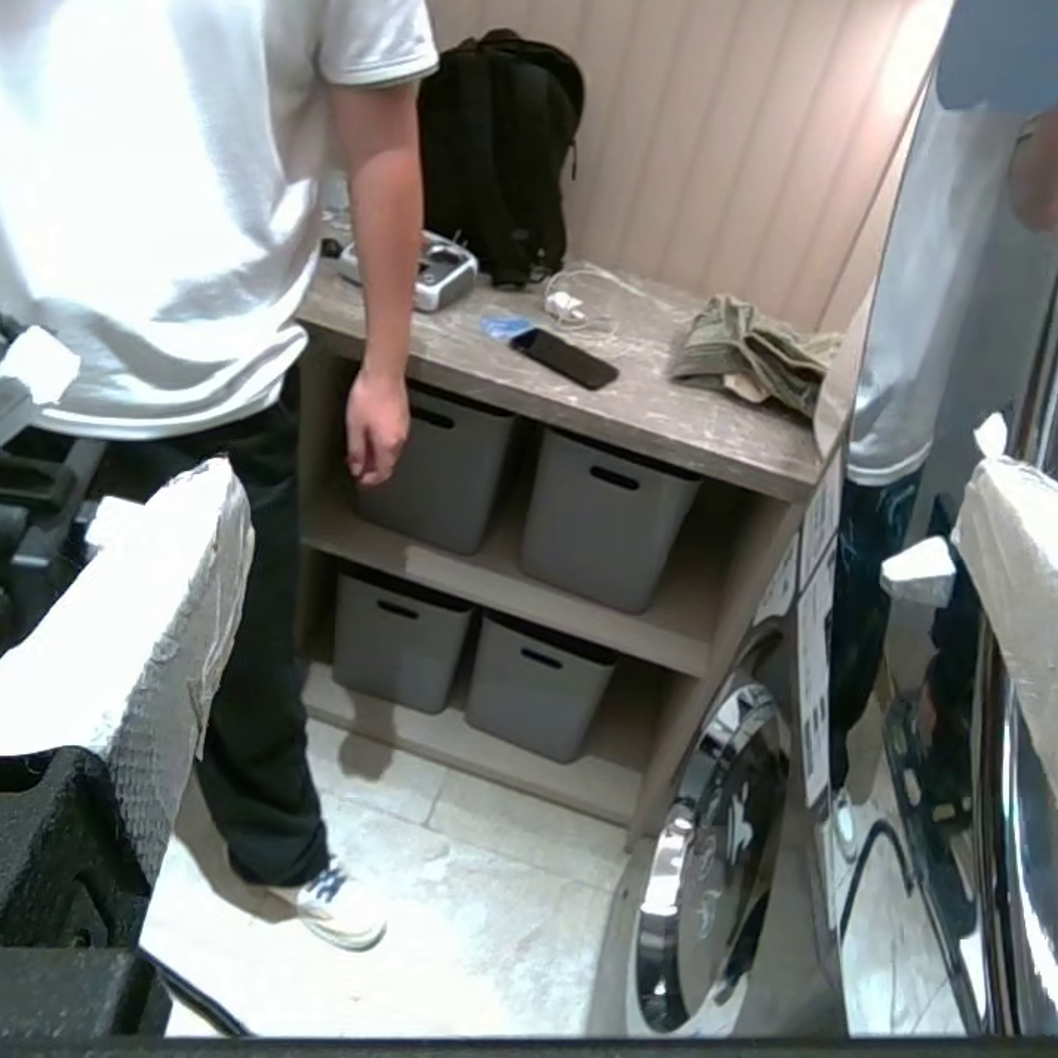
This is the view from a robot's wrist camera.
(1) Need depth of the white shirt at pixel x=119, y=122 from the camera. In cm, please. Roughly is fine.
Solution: It's roughly 76 centimetres from the lens.
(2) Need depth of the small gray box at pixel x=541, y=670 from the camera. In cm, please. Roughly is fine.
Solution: It's roughly 171 centimetres from the lens.
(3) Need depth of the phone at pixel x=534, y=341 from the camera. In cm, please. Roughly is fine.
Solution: It's roughly 139 centimetres from the lens.
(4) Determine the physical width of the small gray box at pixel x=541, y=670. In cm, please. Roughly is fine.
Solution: Approximately 23 centimetres.
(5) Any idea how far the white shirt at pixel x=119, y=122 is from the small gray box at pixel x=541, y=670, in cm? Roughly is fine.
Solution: That's roughly 116 centimetres.
